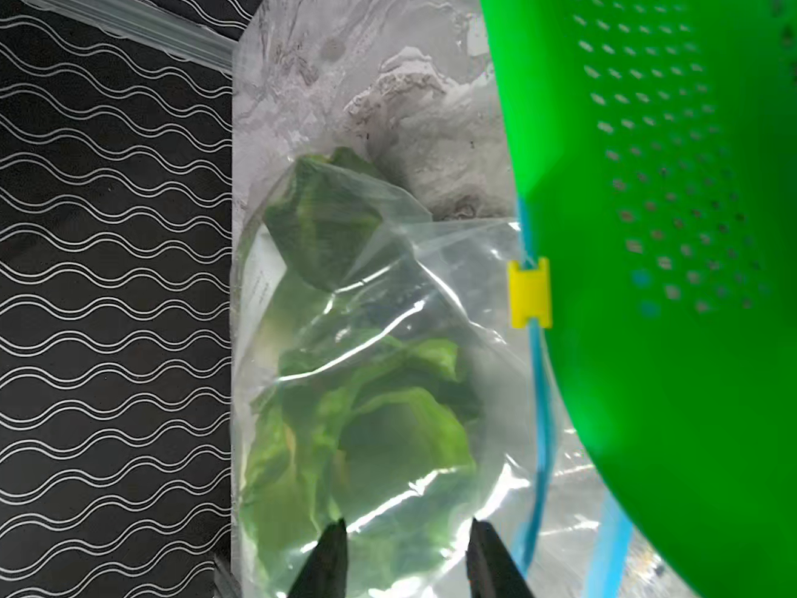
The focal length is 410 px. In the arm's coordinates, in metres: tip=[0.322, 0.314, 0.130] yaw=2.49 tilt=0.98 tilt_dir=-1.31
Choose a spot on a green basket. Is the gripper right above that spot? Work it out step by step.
Green basket: pixel (757, 119)
Spot straight below the gripper: (630, 460)
Offset right in the picture: about 0.048 m
Offset up in the picture: about 0.113 m
Picture right, in the arm's axes = (cos(yaw), sin(yaw)) = (cos(2.49), sin(2.49)) = (-0.795, 0.606)
Picture up, in the arm's axes = (-sin(yaw), cos(yaw)) = (-0.606, -0.795)
Move = offset right * picture right + offset up * picture up = 0.048 * (-0.795, 0.606) + 0.113 * (-0.606, -0.795) = (-0.107, -0.061) m
New position = tip + move = (0.322, 0.314) + (-0.107, -0.061) = (0.215, 0.253) m
Length of the move = sqrt((-0.107)^2 + (-0.061)^2) = 0.123 m
Lined up (within 0.02 m)? 0.123 >= 0.02, so no
